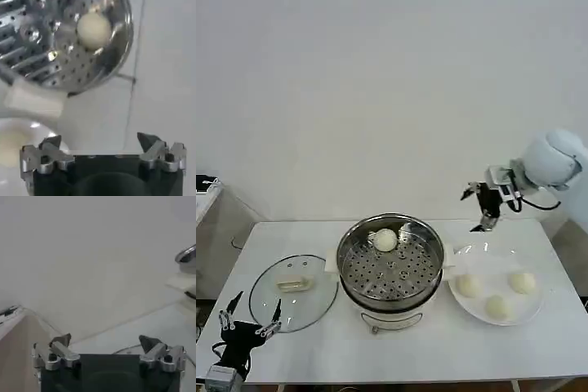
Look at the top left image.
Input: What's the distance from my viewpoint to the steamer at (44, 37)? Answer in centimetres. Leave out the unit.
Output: 36.0
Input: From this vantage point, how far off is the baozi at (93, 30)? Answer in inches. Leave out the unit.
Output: 14.6
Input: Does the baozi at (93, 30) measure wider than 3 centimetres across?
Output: yes
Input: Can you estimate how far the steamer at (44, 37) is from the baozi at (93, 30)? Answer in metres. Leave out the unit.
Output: 0.096
